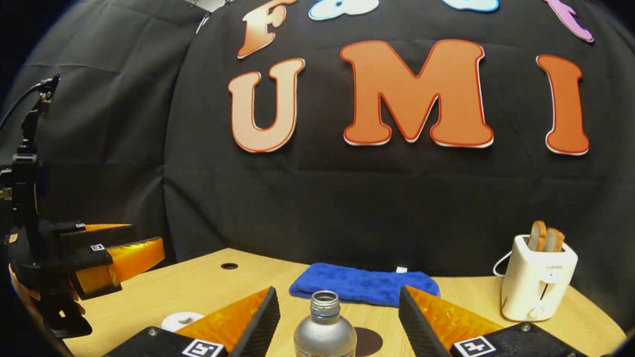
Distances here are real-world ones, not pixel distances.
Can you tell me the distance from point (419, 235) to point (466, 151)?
0.862ft

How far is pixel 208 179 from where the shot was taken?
2.771 ft

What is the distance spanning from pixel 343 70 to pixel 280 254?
0.658m

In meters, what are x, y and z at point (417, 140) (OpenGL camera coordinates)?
(0.233, 0.104, -0.515)

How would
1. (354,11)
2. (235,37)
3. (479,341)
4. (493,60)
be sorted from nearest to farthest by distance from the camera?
(479,341)
(493,60)
(354,11)
(235,37)

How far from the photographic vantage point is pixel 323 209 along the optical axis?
25.36 inches

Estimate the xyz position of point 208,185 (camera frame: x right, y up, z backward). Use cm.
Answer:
(-42.1, -2.6, -84.6)

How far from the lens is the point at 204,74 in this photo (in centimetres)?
89.4

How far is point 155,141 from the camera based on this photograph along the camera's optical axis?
35.96 inches

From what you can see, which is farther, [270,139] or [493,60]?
[270,139]

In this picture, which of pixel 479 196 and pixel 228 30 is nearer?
pixel 479 196

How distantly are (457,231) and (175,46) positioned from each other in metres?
1.593

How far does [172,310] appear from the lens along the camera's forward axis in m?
0.372

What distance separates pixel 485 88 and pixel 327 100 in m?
0.416

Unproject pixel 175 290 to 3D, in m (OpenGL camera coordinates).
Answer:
(-0.379, -0.319, -0.470)

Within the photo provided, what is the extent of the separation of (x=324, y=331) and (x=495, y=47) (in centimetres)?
74.5

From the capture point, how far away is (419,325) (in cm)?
9.1

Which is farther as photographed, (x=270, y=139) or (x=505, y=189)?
(x=270, y=139)

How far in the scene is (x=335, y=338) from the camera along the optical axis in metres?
0.167

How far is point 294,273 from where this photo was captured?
24.39 inches

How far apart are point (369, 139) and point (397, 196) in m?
0.172

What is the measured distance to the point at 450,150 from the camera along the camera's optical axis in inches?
18.93

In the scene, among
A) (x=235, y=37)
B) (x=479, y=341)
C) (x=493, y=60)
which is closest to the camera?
(x=479, y=341)
